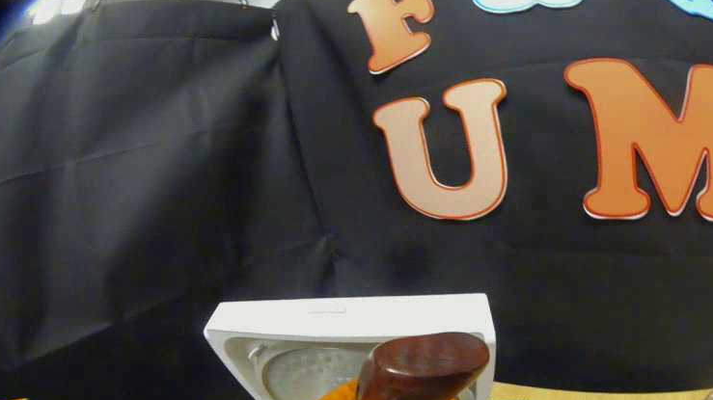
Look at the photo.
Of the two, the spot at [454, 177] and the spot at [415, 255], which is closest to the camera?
The spot at [454, 177]
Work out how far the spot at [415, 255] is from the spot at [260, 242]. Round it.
44 cm
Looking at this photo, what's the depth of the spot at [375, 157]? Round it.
74 cm
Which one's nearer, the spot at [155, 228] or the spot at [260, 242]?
The spot at [155, 228]
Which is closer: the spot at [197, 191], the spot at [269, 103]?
The spot at [197, 191]
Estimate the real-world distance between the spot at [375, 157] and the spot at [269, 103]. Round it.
44 cm
